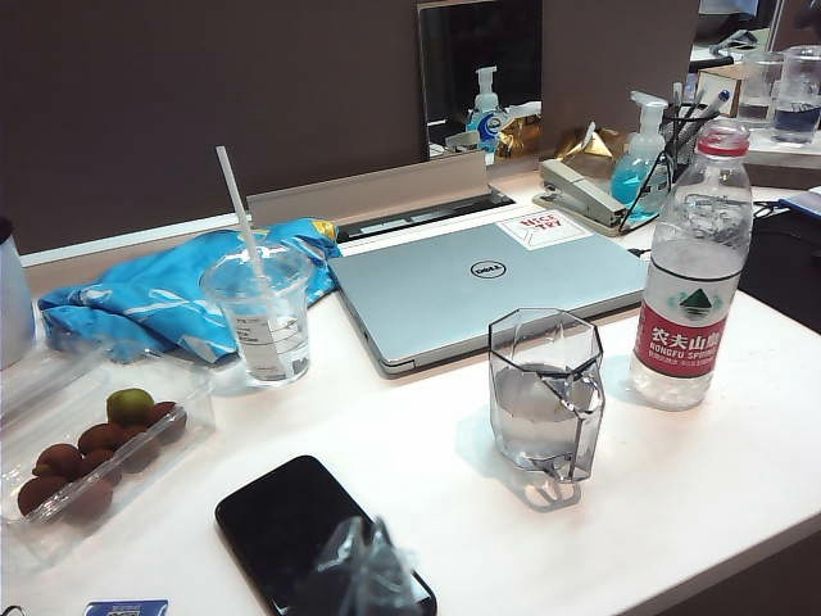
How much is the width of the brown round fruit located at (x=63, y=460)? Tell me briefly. 30 mm wide.
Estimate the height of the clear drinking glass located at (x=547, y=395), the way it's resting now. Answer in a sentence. I'd say 102 mm.
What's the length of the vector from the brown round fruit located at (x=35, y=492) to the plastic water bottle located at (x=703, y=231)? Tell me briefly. ~501 mm
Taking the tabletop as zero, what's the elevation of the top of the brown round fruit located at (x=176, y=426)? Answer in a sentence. Its top is 49 mm up.
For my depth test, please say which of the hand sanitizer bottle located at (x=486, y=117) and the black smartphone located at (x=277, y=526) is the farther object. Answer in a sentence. The hand sanitizer bottle lies farther out.
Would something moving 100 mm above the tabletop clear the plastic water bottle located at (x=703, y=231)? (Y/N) N
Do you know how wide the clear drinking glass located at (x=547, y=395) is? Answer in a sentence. It measures about 79 mm.
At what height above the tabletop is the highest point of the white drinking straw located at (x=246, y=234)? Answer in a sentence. Its top is 185 mm up.
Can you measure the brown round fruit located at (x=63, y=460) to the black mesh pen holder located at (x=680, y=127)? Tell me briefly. Straight line: 860 mm.
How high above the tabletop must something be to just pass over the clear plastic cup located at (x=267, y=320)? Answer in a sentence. It reaches 111 mm.
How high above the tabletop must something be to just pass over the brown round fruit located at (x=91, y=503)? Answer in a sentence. Its top is 39 mm up.
